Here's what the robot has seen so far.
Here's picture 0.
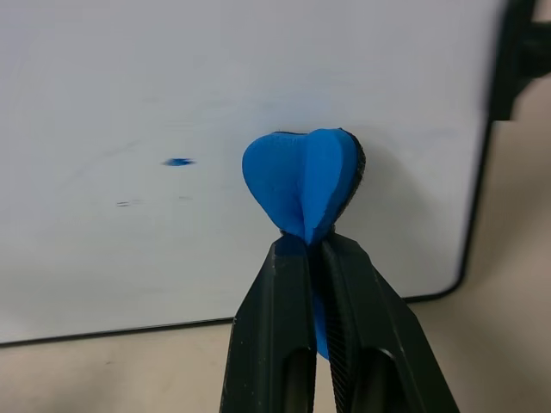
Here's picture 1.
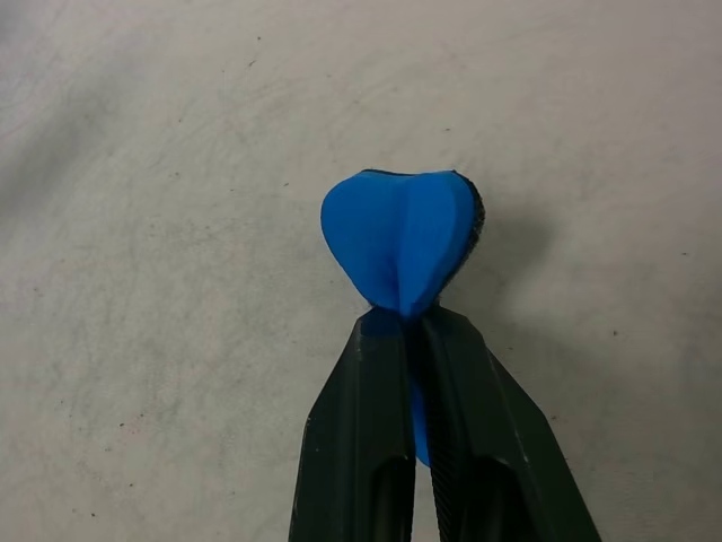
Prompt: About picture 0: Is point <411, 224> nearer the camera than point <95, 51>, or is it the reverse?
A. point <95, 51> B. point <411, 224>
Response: A

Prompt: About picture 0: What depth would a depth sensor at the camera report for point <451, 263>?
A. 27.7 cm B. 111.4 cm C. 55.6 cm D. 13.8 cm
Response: D

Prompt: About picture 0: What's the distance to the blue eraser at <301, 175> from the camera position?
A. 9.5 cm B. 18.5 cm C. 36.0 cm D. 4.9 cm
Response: A

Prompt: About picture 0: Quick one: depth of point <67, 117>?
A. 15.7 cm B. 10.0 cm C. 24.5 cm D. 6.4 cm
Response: B

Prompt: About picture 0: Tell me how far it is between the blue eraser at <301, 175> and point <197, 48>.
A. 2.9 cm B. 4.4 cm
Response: B

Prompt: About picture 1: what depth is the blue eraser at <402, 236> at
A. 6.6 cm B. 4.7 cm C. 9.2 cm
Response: C

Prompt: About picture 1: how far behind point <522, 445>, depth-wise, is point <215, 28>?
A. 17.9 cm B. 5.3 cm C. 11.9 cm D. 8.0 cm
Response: C

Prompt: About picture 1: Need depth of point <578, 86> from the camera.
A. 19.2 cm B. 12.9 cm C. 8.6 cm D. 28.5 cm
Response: B

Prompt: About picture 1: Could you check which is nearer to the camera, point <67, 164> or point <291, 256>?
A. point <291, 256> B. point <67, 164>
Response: A

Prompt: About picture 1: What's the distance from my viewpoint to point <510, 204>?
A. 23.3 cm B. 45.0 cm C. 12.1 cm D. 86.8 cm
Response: C

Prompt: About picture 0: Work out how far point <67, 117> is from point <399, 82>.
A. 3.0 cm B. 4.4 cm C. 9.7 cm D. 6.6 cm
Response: C

